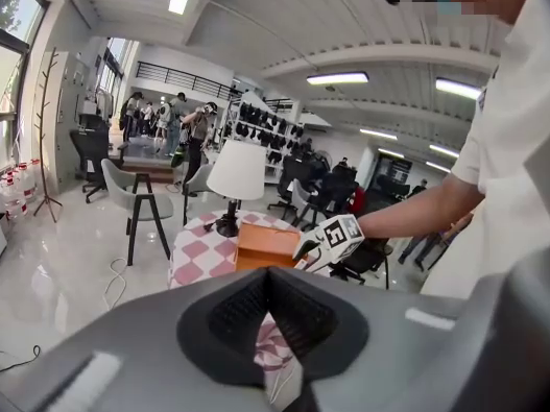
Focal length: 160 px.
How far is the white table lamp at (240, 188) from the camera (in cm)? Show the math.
True size ≈ 19.3 cm
Opposite edges: (208, 187), (263, 190)
Size in pixels = √((263 - 208)² + (190 - 187)²) = 55 px
Distance from the camera = focal length × true size / size in pixels = 160 × 19.3 / 55 = 56.1 cm
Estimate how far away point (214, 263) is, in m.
0.47
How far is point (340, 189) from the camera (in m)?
2.07
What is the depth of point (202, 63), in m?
4.22
